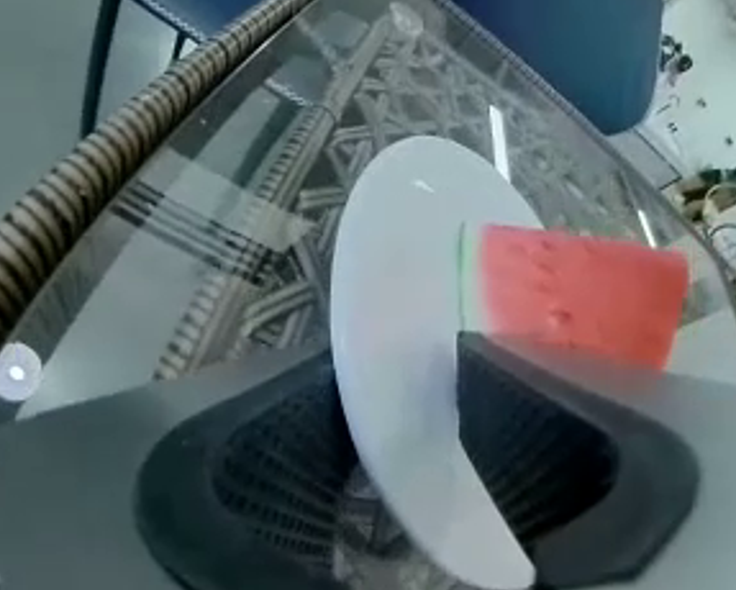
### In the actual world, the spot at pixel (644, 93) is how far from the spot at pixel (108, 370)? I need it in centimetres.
about 78.1 centimetres

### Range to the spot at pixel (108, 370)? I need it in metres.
about 0.095 metres

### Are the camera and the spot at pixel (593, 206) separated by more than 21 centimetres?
yes

